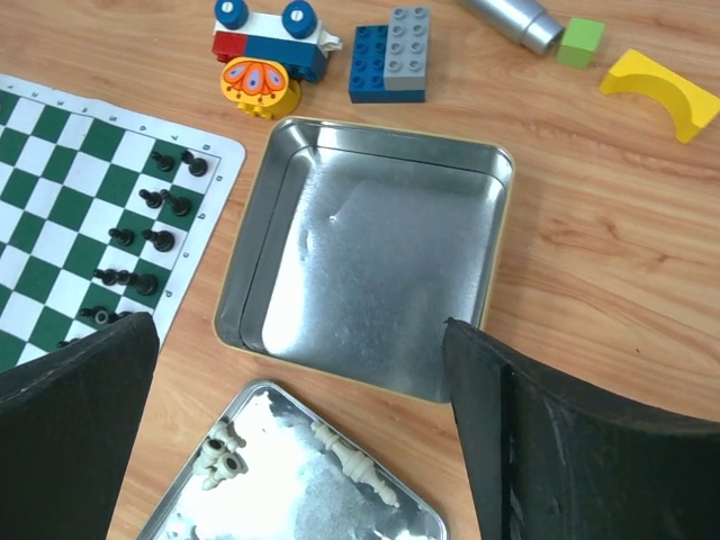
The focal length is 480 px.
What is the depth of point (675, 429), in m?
0.06
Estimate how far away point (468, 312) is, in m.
0.36
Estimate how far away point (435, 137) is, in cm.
34.3
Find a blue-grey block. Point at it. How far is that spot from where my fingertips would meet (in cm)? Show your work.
Where the fingertips would meet: pixel (297, 326), depth: about 14.9 cm
Blue-grey block: pixel (410, 25), depth: about 38.4 cm
Forward = object depth - fingertip depth = 38.4 - 14.9 = 23.5 cm
Right of the fingertips: about 8.0 cm
Down from the fingertips: about -21.1 cm
Distance = sqrt(forward^2 + right^2 + down^2) = sqrt(23.5^2 + 8.0^2 + (-21.1)^2) = 32.6 cm
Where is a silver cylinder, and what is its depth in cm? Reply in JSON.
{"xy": [534, 28], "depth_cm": 37.4}
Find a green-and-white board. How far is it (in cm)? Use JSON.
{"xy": [28, 199], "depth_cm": 48.2}
